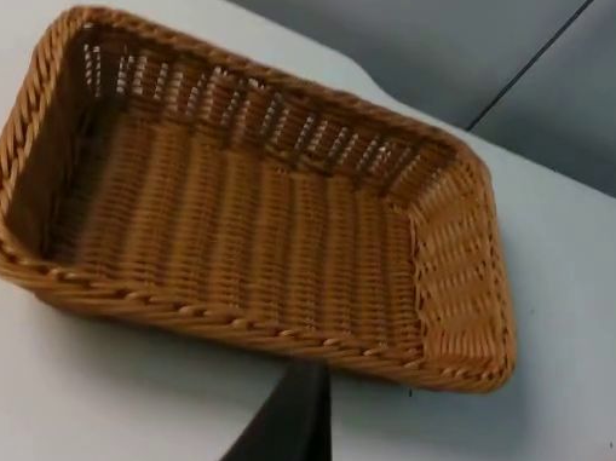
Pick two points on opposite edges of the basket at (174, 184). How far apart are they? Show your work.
Physical size ≈ 30.4 cm
Edge pixels: (5, 127), (511, 313)
Apparent size = √((511 - 5)² + (313 - 127)²) = 539 px
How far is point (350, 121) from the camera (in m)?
0.517
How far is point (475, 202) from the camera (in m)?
0.519
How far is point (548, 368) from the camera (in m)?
0.544
